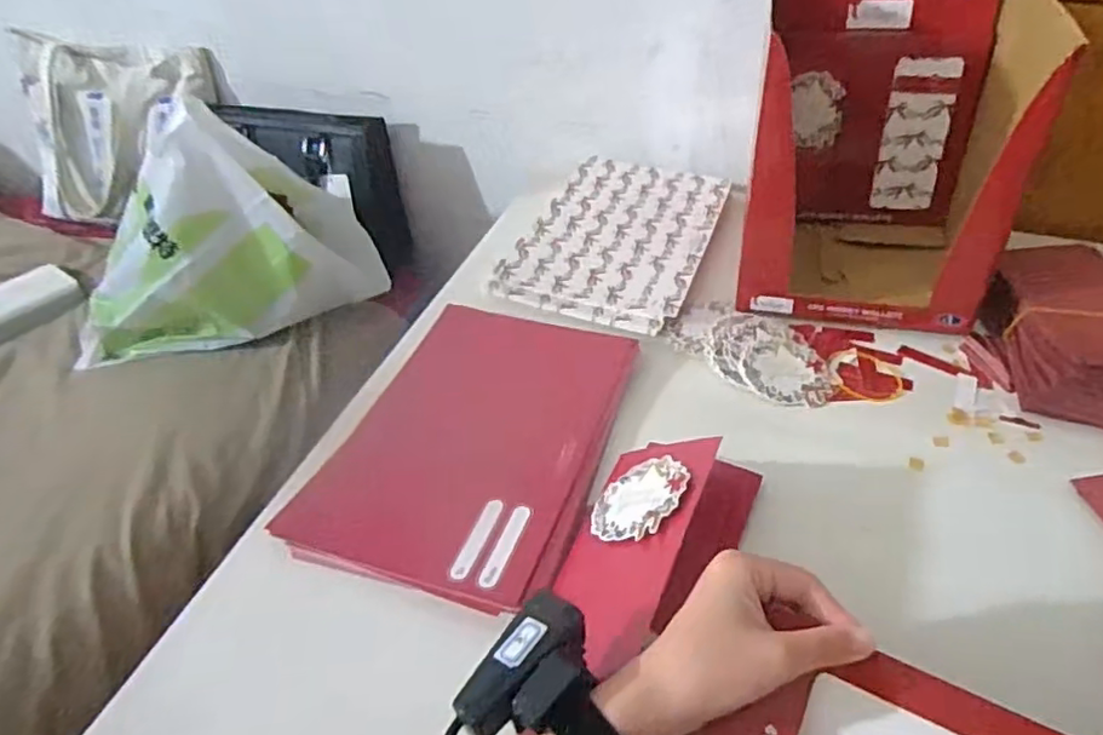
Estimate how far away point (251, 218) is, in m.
0.689
